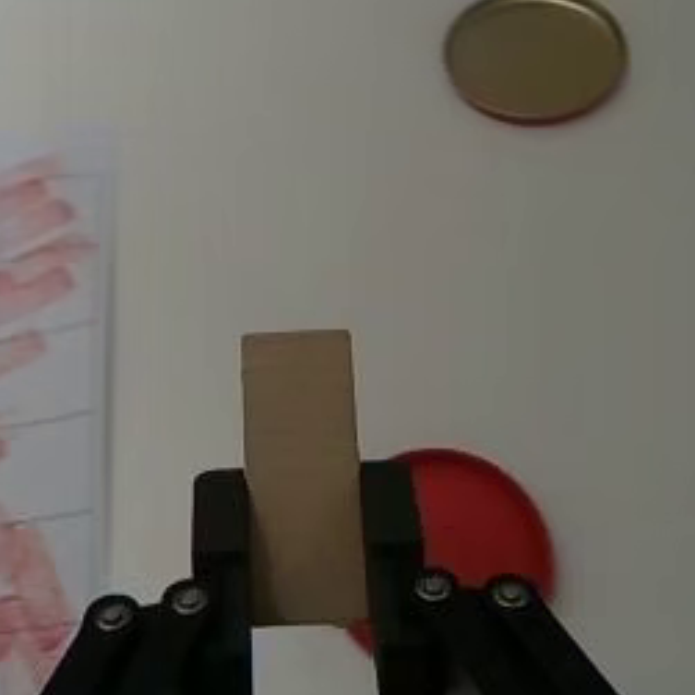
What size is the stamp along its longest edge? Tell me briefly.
I'd put the stamp at 0.044m.
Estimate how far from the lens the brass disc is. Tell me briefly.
0.403m from the camera.
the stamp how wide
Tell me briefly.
Probably around 0.017m.
